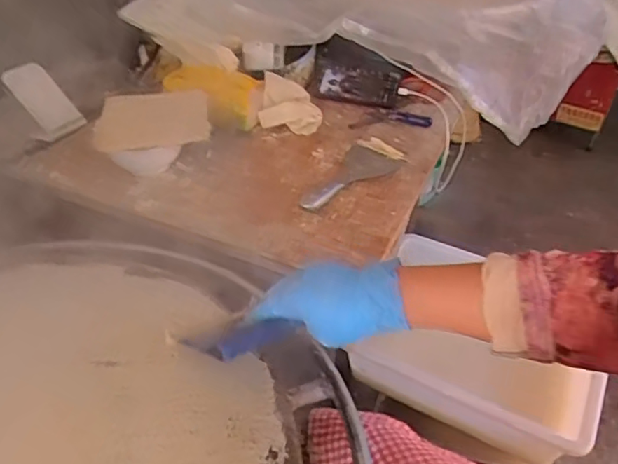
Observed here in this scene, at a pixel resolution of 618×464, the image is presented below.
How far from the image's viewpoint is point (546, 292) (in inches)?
16.14

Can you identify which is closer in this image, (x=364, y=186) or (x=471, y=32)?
(x=364, y=186)

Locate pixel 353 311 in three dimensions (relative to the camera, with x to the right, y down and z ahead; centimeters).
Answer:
(3.9, 6.9, 48.5)

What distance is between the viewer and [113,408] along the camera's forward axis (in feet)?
1.773

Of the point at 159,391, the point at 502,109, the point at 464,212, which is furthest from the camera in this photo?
the point at 464,212

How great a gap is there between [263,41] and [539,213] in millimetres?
1071

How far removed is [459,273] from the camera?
46.5cm

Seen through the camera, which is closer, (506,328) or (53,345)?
(506,328)

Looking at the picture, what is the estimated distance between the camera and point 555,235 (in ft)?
5.423

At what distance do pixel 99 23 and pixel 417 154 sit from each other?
2.367 ft

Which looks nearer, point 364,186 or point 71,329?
point 71,329

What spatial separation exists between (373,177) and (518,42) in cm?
40.2

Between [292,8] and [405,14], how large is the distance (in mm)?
221

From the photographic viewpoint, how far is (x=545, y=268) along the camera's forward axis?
0.419 meters

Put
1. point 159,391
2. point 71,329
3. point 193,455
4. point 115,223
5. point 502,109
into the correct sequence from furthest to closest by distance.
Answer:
point 502,109 > point 115,223 > point 71,329 > point 159,391 > point 193,455

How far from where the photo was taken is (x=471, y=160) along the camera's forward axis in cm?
189.5

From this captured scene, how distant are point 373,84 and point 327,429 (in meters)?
0.661

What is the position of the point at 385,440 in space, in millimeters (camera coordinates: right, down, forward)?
(86, 233, 621)

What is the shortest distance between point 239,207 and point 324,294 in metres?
0.347

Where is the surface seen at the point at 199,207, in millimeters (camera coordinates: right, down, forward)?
(-156, -35, 804)

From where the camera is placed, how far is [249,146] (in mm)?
937

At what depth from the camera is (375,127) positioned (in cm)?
98.4

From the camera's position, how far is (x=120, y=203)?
2.698 feet
